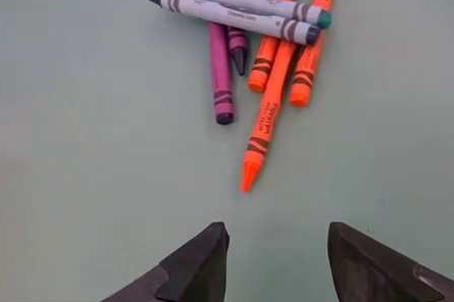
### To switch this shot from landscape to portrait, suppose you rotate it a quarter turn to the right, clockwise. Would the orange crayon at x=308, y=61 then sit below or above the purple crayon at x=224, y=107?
below

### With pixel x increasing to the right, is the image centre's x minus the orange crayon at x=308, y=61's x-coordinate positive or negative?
negative

